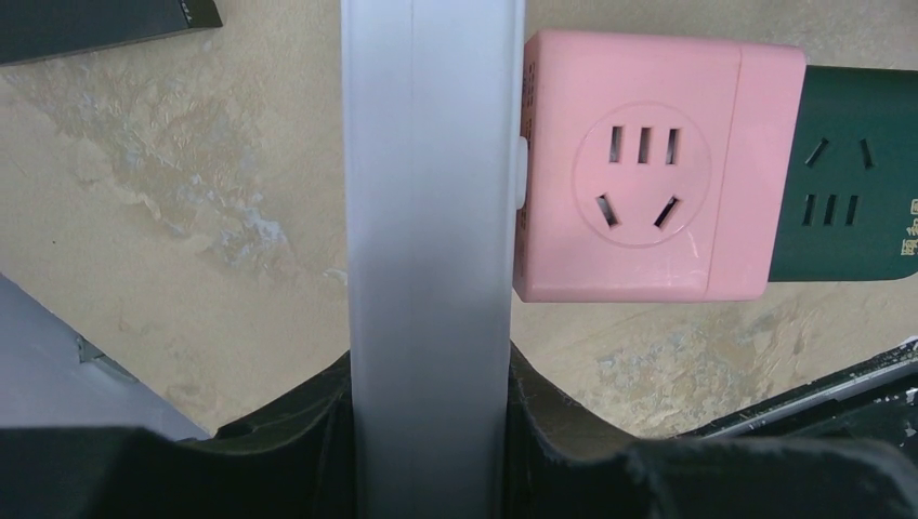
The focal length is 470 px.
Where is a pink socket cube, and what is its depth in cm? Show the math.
Position in the image: (660, 114)
Edge pixels: (653, 300), (665, 37)
Size in the image = √((665 − 653)² + (300 − 37)²) = 263 px
True size ≈ 5.6 cm
Distance from the camera = focal length × true size / size in the image = 470 × 5.6 / 263 = 10.0 cm
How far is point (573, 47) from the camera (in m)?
0.09
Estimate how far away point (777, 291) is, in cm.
24.6
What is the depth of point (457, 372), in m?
0.09
